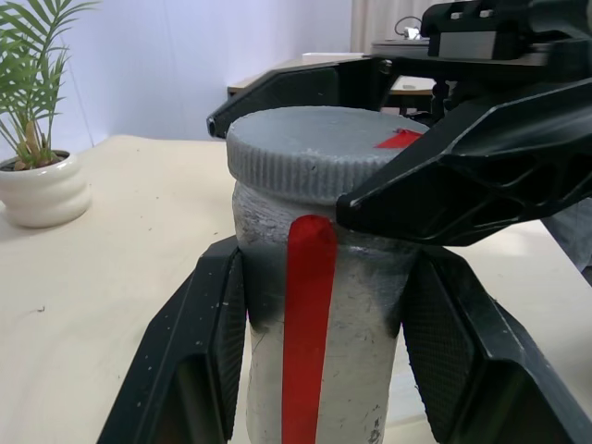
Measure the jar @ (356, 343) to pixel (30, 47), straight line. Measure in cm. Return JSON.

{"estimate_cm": 48.8}

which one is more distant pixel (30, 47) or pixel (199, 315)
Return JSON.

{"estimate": "pixel (30, 47)"}

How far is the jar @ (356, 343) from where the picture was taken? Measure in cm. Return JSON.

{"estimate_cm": 7.9}

